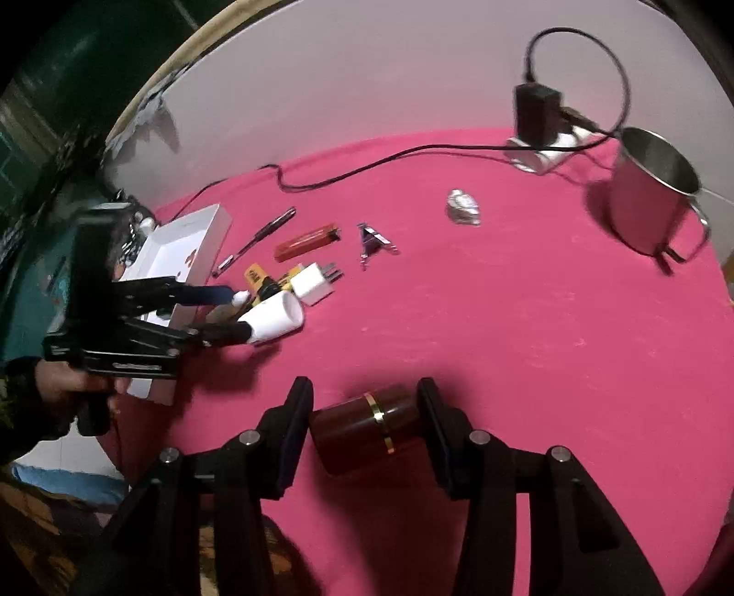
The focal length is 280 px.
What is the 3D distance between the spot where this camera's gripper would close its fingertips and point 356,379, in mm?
101

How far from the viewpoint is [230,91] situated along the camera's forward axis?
11.97 inches

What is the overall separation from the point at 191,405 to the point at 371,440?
28.6 cm

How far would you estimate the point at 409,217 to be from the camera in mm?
276

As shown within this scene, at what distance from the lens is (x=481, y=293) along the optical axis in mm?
216

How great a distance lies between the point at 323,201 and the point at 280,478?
0.329 m

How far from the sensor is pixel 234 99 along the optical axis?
1.044 feet

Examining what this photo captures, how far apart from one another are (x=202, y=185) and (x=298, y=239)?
16.10 inches

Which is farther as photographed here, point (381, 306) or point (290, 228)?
point (290, 228)

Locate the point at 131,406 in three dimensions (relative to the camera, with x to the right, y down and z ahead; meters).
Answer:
(-0.383, 0.160, 0.327)

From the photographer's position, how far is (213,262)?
1.212ft

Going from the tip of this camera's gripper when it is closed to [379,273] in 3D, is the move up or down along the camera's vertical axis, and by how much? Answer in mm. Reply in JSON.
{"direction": "up", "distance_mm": 69}

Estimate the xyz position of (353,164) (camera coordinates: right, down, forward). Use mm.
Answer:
(-16, -199, 352)

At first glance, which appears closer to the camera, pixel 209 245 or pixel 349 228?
pixel 349 228

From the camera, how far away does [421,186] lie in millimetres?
289

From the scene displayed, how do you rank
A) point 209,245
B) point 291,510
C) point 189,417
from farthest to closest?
point 209,245 > point 189,417 > point 291,510

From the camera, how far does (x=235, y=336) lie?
7.78 inches

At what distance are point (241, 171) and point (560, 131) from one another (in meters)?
0.531

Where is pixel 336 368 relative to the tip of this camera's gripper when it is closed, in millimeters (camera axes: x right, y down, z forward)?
(-25, 14, 109)

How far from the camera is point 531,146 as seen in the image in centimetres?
22.1

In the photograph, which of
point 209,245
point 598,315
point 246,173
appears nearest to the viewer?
point 598,315

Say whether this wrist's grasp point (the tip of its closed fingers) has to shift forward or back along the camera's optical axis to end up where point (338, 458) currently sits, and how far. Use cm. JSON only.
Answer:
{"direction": "back", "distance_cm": 3.5}

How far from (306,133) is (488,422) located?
1.464 ft

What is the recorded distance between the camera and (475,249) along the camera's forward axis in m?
0.234

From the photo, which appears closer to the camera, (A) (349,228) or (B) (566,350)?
(B) (566,350)

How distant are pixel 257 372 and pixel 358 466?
0.644ft

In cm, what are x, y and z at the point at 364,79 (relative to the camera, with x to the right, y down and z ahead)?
(0.0, -30.1, 27.9)
